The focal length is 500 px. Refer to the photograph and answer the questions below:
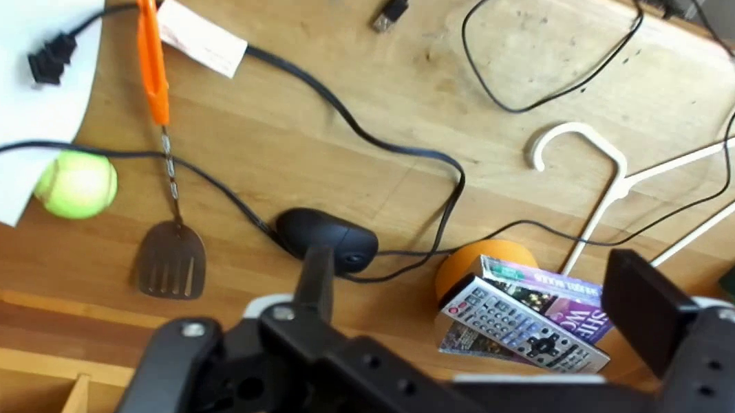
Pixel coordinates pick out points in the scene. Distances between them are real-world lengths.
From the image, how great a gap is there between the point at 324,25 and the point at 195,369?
35.7 centimetres

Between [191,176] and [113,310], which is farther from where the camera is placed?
[113,310]

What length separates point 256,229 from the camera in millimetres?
521

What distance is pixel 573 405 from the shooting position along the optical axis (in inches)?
3.49

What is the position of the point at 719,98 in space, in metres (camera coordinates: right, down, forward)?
(0.323, -0.099, 0.463)

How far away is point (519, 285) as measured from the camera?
0.479 meters

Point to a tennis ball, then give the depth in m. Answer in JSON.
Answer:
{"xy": [76, 185], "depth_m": 0.420}

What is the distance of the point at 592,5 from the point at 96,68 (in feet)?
1.336

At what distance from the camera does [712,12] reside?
104.6cm

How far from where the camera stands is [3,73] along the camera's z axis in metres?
0.406

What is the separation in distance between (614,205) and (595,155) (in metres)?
0.071

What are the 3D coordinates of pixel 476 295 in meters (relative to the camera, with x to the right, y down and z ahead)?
(0.101, 0.083, 0.464)

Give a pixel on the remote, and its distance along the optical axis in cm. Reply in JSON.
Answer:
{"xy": [525, 326], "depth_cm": 48.5}

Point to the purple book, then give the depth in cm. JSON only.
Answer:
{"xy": [577, 318], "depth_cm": 51.3}

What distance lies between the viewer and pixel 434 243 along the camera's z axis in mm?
525

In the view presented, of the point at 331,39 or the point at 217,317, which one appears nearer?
the point at 331,39

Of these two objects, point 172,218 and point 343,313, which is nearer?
point 172,218

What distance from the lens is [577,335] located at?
1.701ft

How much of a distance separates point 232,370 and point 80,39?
0.389 meters

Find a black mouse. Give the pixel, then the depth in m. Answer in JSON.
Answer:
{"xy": [325, 233], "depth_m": 0.499}

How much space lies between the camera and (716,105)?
0.467 m
